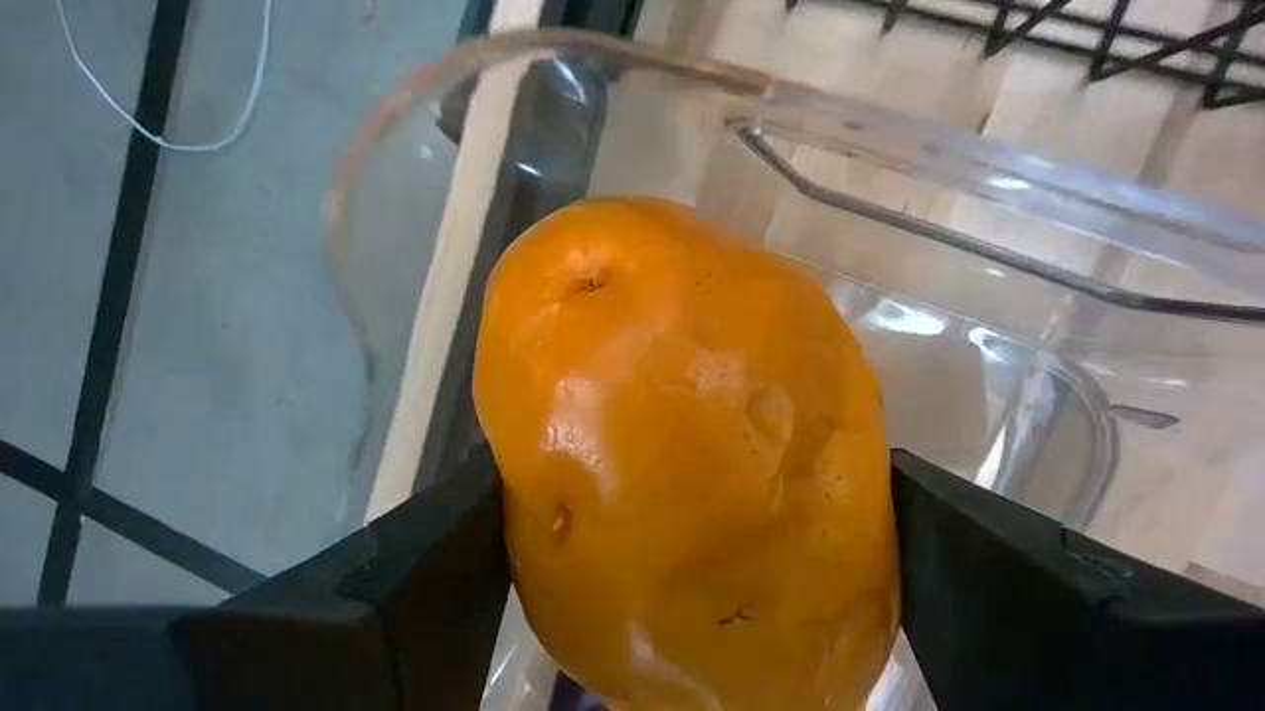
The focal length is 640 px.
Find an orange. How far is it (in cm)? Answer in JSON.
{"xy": [680, 455], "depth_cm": 8.2}
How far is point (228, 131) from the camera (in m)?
1.114
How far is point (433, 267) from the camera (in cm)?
18.0
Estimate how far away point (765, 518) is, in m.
0.082
